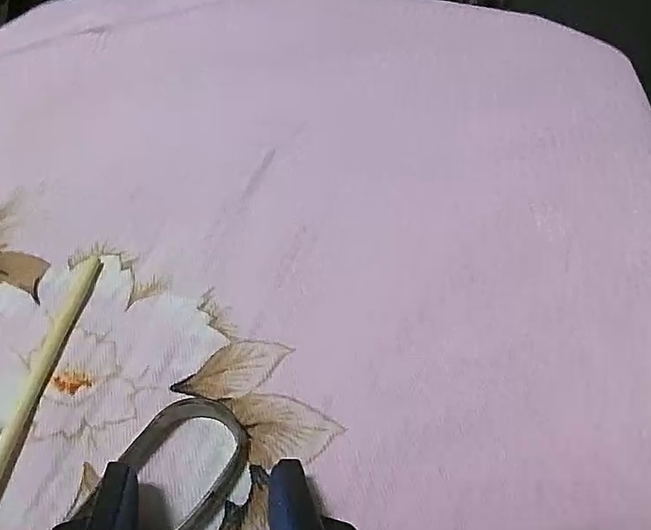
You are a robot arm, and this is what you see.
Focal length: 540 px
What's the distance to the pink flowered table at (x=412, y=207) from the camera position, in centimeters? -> 18.3 cm, roughly.
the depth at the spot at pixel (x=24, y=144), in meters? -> Close to 0.218 m.
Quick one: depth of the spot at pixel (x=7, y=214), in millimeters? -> Approximately 187 mm.
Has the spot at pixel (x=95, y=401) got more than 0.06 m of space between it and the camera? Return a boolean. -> true
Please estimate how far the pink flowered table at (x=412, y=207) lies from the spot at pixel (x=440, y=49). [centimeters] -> Around 12.6 cm.
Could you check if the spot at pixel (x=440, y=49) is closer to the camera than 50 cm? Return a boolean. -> true
